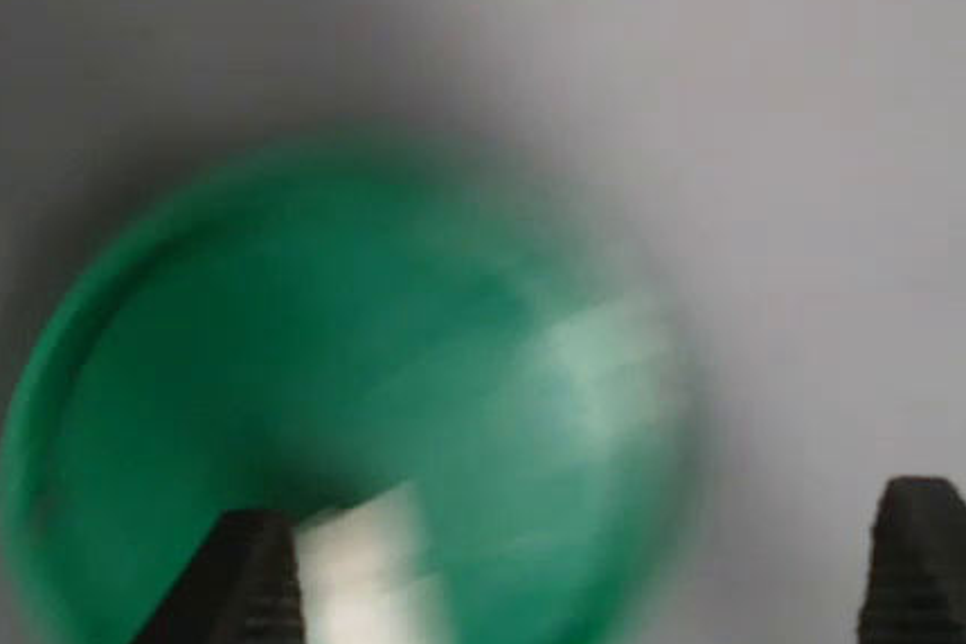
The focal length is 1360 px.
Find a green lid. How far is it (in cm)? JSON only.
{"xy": [244, 354], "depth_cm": 17.1}
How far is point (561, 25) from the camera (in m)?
0.16
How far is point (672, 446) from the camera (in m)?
0.18
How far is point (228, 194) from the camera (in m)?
0.17
